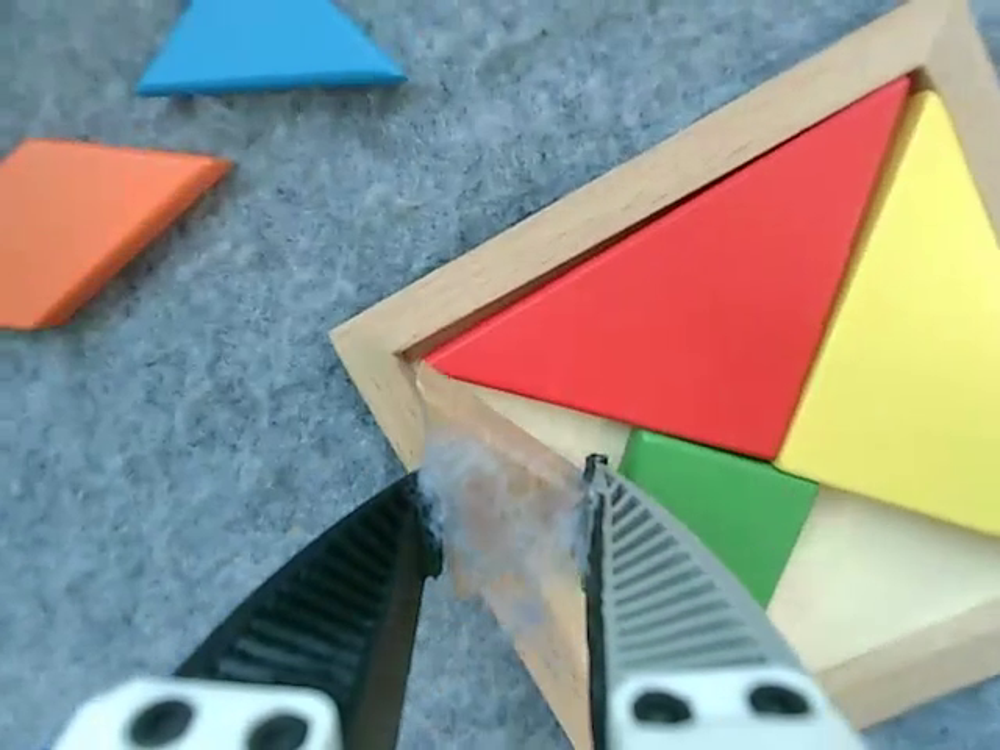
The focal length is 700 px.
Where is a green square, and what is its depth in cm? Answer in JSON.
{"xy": [727, 507], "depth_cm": 13.1}
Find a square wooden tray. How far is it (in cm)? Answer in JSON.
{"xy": [516, 258], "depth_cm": 12.5}
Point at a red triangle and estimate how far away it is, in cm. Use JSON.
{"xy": [703, 313], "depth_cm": 12.4}
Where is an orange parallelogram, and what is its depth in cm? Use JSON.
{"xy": [86, 219], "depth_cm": 12.6}
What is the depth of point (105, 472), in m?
0.15
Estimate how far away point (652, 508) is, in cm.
11.2
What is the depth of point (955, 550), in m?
0.14
